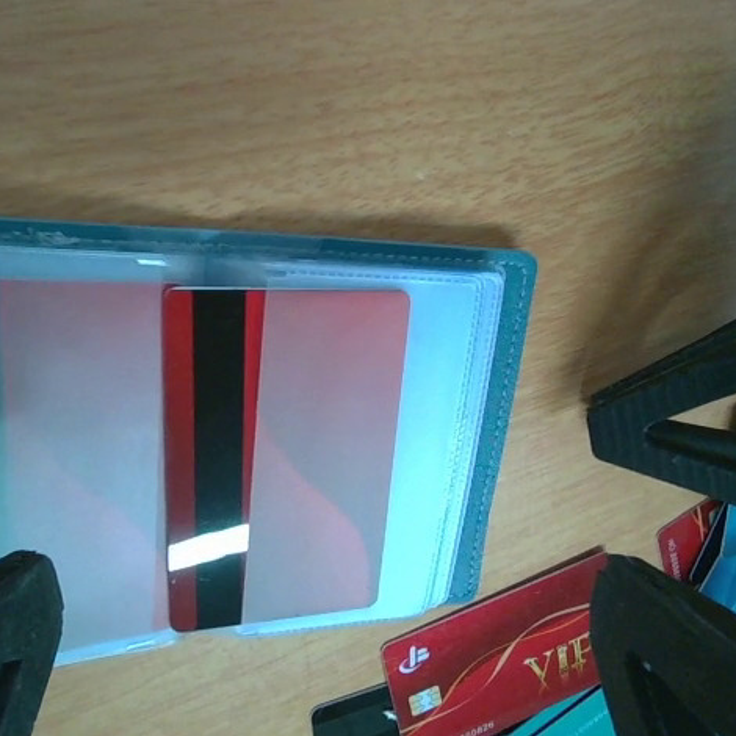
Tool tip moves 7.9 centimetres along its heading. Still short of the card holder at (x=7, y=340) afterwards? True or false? False
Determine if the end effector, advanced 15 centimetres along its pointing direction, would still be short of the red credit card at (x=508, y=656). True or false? False
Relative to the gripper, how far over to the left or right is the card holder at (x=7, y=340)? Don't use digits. Left: six centimetres
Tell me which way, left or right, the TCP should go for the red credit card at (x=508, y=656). Right
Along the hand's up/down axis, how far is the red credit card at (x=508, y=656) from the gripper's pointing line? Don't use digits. Down: ten centimetres
